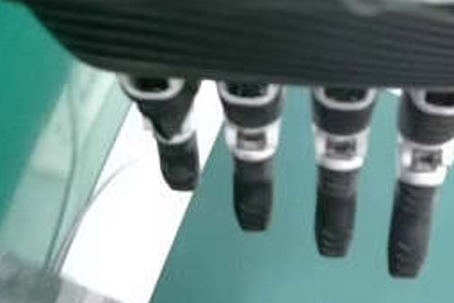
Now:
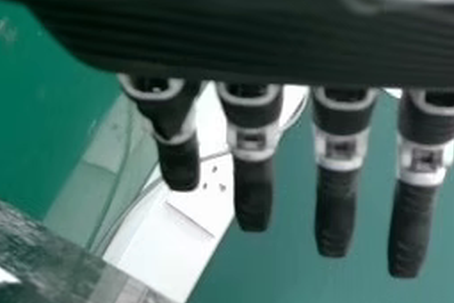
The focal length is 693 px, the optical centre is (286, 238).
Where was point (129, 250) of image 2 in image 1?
[87, 257]
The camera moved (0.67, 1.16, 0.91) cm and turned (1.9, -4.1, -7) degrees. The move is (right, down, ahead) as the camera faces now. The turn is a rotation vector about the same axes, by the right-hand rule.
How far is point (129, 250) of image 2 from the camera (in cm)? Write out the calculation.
Match in image 1: (87, 257)
Lens distortion: too large to triangulate
Depth ≈ 87.7 cm
